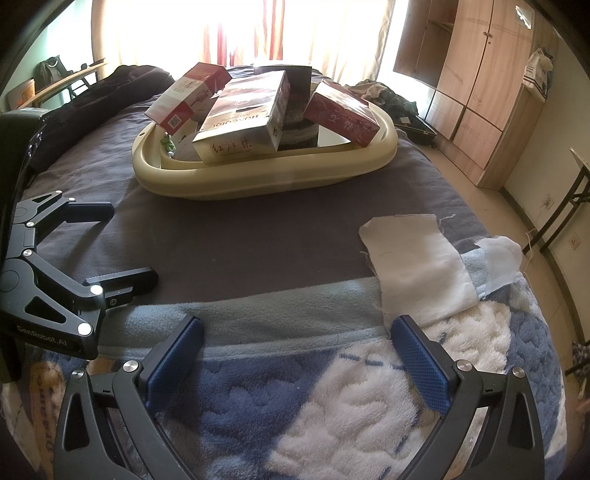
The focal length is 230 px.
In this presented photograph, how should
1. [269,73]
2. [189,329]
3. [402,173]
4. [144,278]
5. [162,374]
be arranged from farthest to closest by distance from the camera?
[402,173], [269,73], [144,278], [189,329], [162,374]

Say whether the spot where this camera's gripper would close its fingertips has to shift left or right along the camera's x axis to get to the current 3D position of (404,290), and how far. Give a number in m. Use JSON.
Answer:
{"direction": "right", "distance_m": 0.060}

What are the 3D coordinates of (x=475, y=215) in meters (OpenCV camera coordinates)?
(0.168, -0.032, 0.166)

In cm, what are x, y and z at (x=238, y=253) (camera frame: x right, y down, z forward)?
(-4.0, 0.2, 14.3)

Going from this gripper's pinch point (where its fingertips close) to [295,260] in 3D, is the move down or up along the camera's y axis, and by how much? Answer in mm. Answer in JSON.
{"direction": "up", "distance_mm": 30}

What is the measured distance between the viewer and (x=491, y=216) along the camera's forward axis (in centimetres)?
89.6

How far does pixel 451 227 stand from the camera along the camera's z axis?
0.517ft

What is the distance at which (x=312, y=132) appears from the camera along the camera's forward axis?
0.171 m

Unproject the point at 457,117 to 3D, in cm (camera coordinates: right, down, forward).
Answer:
(101.4, -84.7, 100.9)

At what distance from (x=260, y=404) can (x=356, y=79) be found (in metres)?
1.982

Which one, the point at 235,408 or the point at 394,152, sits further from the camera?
the point at 394,152

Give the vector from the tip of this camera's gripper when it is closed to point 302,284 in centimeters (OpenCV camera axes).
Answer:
(0.1, -1.6, 0.2)

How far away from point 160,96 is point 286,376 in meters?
0.292

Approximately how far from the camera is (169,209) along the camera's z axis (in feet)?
0.545

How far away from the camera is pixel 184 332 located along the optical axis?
0.090 meters

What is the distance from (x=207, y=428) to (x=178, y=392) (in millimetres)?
23

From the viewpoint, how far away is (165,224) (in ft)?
0.515

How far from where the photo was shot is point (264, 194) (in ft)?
0.572

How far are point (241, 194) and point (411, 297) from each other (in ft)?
0.433

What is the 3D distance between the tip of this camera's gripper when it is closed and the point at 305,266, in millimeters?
28

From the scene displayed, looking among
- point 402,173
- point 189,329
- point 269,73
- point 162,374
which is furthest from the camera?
point 402,173

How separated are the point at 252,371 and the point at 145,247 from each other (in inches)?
4.86

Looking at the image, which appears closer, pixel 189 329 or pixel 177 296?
pixel 189 329

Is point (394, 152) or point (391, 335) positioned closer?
point (391, 335)

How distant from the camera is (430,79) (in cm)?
109.5

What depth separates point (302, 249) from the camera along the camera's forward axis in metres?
0.145

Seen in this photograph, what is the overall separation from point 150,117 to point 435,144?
5.447 ft
